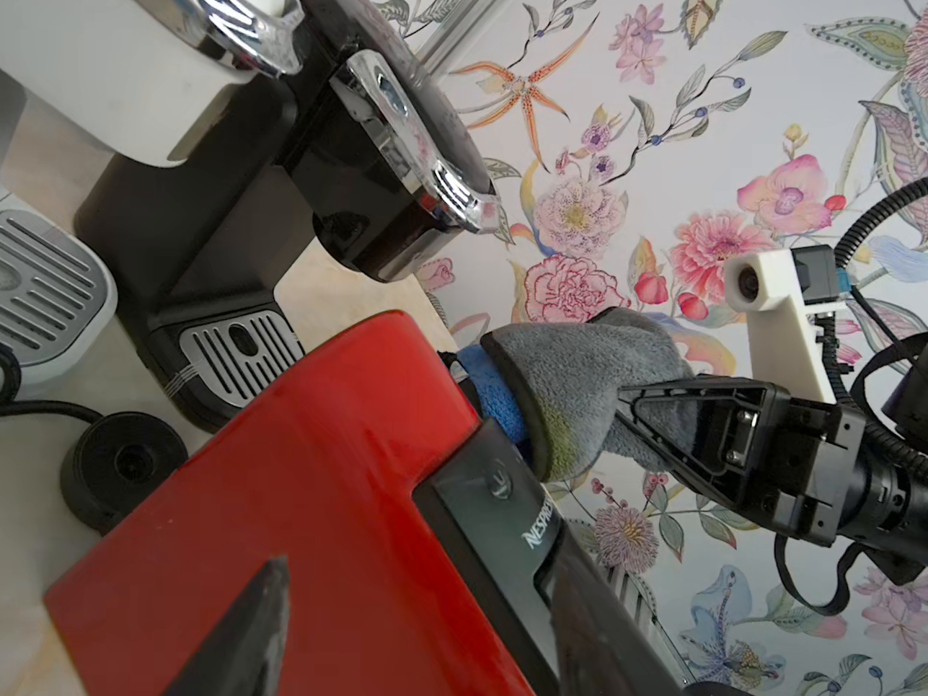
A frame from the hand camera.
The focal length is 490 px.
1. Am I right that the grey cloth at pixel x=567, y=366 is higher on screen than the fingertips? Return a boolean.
true
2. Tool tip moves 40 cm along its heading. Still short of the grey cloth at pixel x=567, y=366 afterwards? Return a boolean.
false
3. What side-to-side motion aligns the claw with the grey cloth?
right: 7.7 cm
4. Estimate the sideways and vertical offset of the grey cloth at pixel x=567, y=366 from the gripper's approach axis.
right: 7.7 cm and down: 5.4 cm
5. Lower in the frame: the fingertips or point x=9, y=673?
point x=9, y=673
